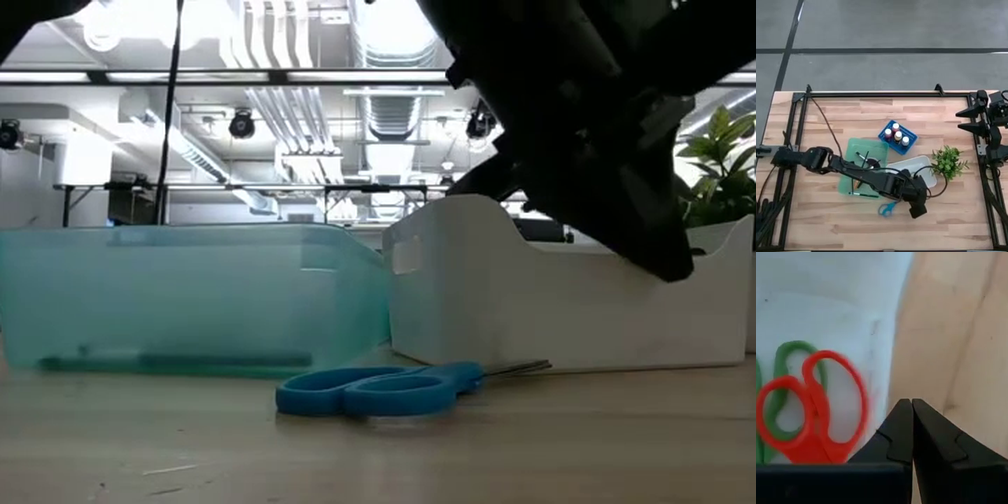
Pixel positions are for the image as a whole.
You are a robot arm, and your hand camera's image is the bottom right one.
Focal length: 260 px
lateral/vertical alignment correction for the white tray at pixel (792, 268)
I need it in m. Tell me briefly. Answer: 0.070m to the left and 0.058m up in the gripper frame.
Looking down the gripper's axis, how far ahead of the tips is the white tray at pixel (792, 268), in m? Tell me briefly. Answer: 0.071m more.
